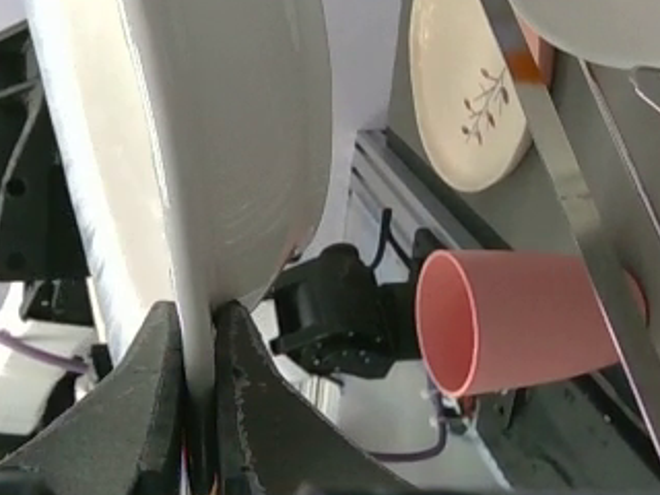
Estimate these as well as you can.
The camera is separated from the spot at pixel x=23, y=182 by 305 millimetres.
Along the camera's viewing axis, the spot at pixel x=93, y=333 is 514 millimetres out.
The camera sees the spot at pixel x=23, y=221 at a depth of 311 millimetres.
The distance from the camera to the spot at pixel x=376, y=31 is 866 millimetres.
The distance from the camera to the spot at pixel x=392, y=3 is 855 millimetres.
